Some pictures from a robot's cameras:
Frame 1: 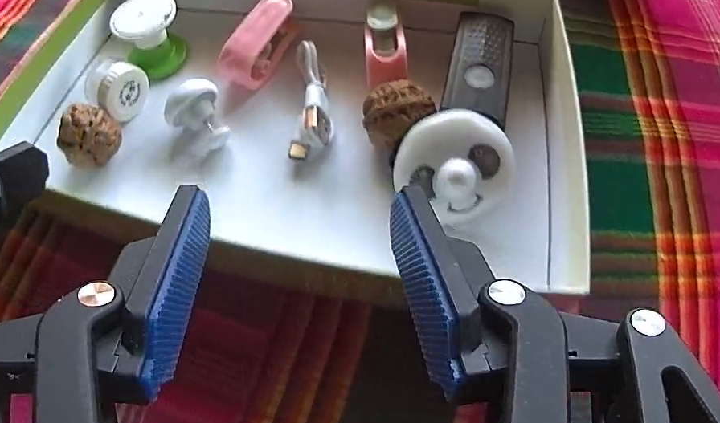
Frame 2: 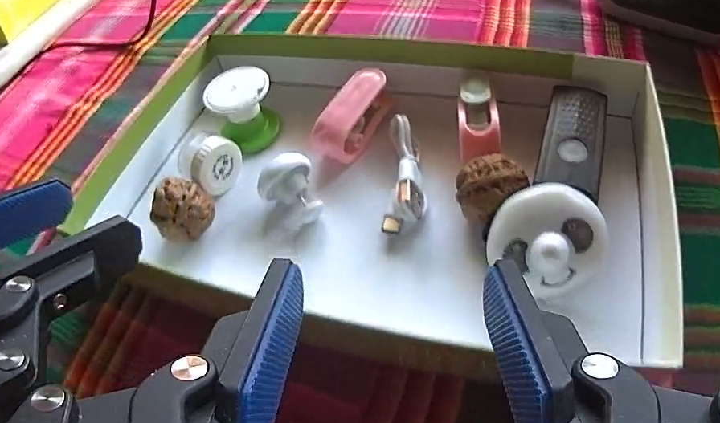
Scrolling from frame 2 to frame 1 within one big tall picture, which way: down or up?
down
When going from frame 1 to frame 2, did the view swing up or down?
up
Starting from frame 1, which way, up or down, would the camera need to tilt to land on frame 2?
up
